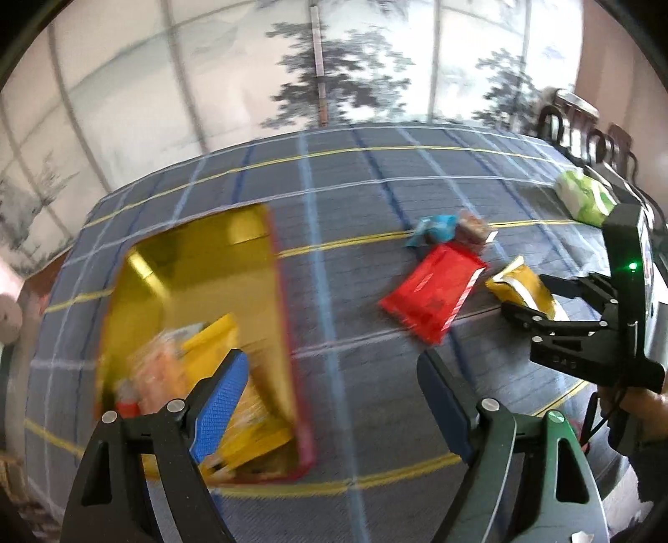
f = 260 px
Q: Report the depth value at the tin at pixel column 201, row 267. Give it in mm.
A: 257 millimeters.
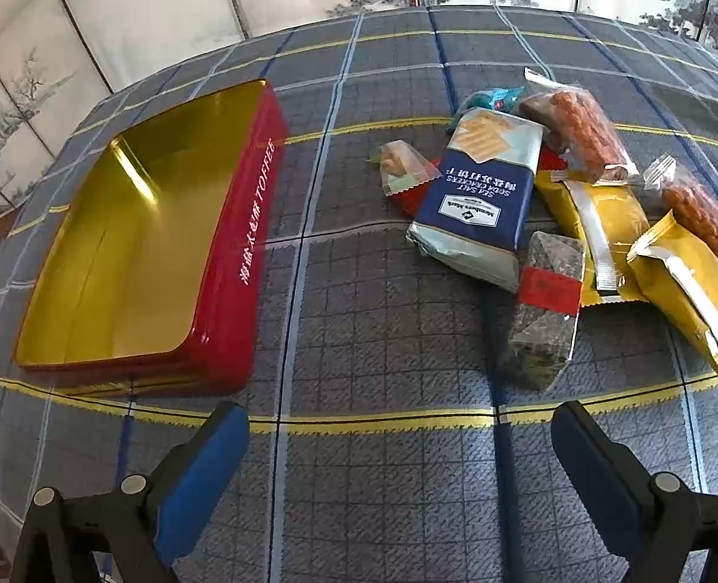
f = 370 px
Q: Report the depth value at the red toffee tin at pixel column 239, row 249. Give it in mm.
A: 185 millimeters.
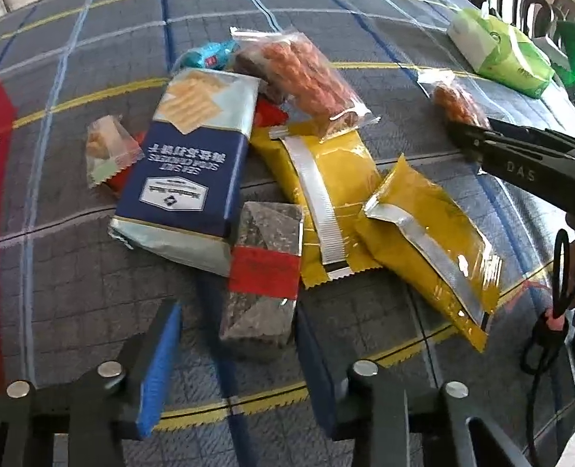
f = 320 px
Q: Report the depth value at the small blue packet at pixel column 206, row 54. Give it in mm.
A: 170 millimeters.
